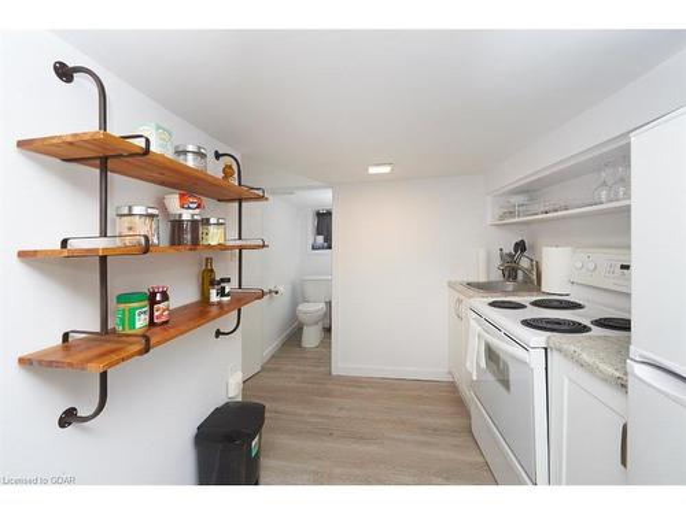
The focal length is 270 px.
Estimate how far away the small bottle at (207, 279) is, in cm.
143.2
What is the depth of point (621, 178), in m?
1.317
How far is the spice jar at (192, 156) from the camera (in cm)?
110.4
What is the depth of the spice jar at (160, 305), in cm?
97.2
